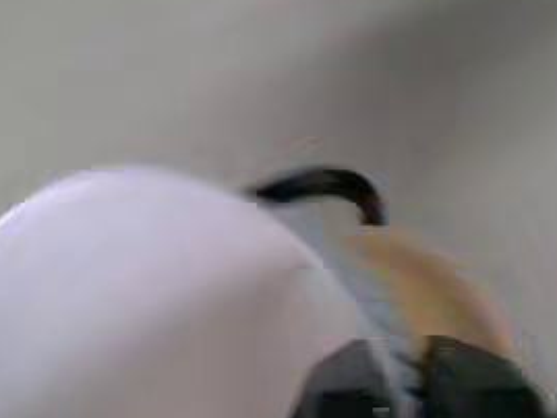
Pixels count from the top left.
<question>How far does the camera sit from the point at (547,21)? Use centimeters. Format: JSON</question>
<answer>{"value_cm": 32.8}</answer>
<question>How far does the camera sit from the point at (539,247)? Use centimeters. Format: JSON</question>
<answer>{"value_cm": 27.6}</answer>
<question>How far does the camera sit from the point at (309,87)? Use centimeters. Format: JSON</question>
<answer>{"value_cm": 32.2}</answer>
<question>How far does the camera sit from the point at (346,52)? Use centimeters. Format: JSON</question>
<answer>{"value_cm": 32.9}</answer>
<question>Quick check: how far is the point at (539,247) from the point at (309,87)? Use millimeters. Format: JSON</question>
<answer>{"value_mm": 107}</answer>
